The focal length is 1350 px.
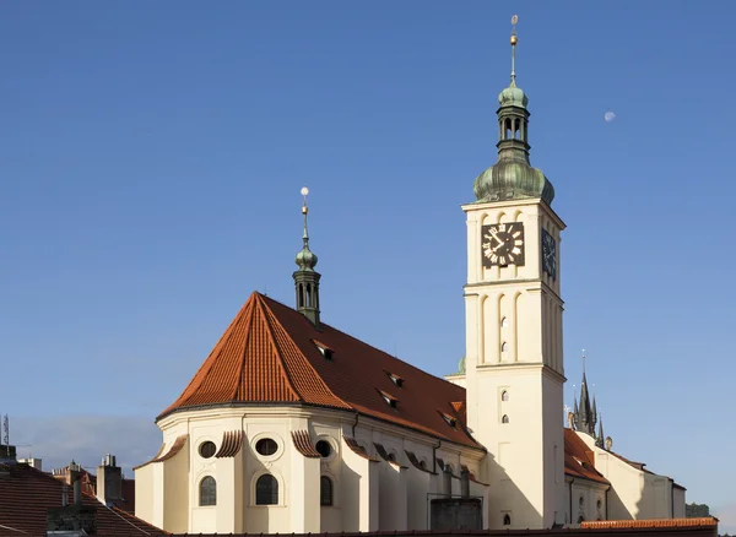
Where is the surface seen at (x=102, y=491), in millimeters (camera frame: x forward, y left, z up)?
(55781, 11013, -9233)

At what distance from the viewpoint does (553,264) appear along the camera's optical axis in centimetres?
7581

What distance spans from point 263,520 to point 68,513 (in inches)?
942

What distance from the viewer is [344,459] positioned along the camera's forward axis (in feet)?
183

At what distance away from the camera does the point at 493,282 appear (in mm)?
72562

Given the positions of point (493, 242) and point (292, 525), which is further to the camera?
point (493, 242)

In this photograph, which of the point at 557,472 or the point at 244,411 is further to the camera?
the point at 557,472

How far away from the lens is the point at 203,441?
180 feet

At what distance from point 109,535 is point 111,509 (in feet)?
16.0

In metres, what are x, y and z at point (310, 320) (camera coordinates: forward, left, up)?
(64.75, 2.75, -2.51)

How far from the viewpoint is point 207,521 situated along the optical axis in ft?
176

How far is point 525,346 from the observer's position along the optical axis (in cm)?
7206

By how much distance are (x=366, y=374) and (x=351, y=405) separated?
7.62 metres

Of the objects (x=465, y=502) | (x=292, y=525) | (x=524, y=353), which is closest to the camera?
(x=465, y=502)

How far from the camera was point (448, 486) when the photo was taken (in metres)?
40.8

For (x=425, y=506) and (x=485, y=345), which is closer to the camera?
(x=425, y=506)

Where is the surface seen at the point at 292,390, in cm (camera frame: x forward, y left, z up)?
(5541, 311, -503)

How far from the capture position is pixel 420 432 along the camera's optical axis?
210 feet

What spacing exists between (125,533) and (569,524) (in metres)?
45.4

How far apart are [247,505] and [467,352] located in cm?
2281

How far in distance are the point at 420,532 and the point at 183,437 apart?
98.8 ft

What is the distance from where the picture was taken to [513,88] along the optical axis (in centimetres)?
7606

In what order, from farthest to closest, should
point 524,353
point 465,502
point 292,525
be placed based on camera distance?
point 524,353
point 292,525
point 465,502
